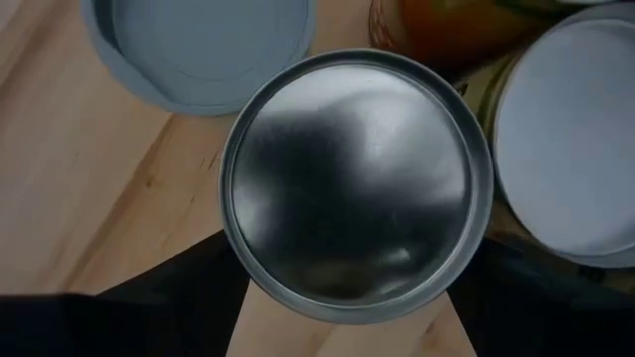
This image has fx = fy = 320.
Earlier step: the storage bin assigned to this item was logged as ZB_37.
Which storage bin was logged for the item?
ZB_37
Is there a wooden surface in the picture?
Yes, the surface below looks like light wood.
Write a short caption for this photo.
Round metal top held over a wooden surface
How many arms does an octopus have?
An octopus has eight arms.
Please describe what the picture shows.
A round, shiny metal-topped object sits between two dark gripper fingers above a light wooden surface, with a grey round lid or dish at the upper left and other round containers at the right.
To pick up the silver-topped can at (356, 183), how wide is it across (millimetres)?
69 mm
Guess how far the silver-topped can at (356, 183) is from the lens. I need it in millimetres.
83 mm
